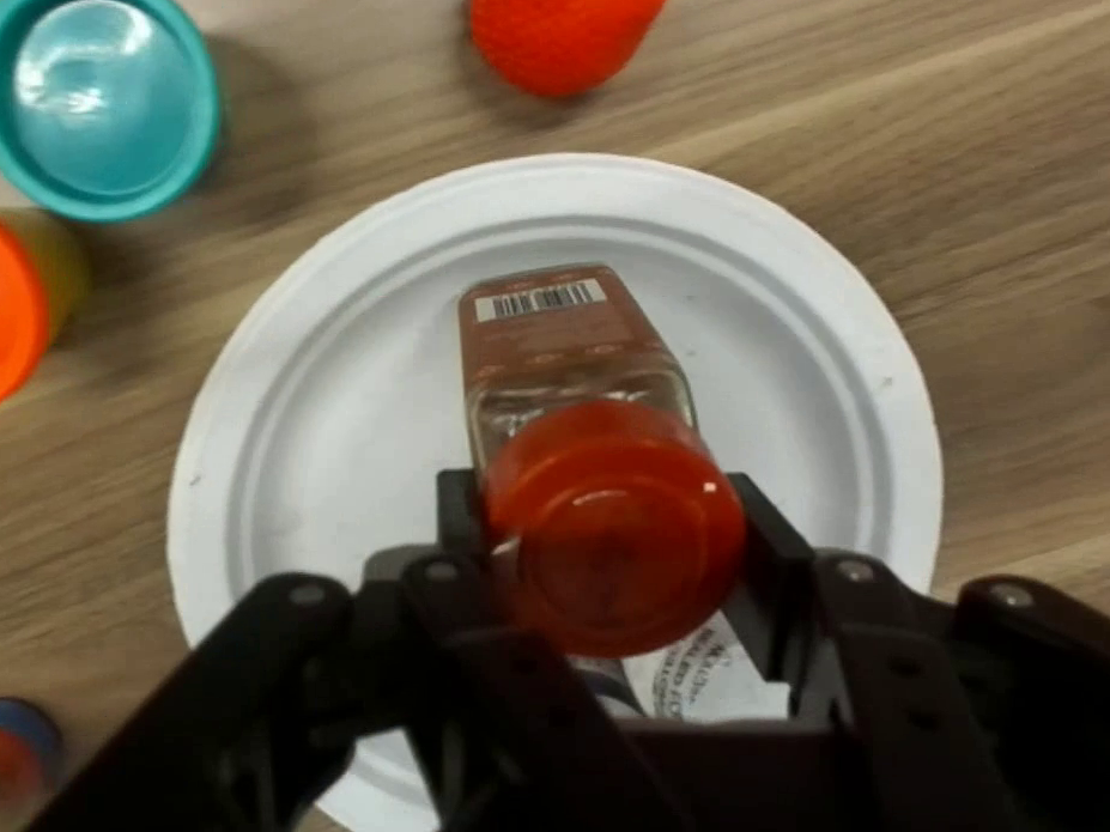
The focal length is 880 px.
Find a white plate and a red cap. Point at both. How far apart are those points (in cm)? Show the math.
White plate: pixel (322, 435), depth ≈ 25.7 cm
Red cap: pixel (610, 495), depth ≈ 13.9 cm
Difference in the image plane ≈ 6.1 cm
Depth difference = 25.7 - 13.9 = 11.8 cm
Total distance = sqrt(difference in the image plane^2 + depth difference^2) = sqrt(6.1^2 + 11.8^2) = 13.3 cm
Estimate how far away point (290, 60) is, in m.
0.232
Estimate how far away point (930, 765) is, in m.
0.081
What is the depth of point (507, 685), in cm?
9.3
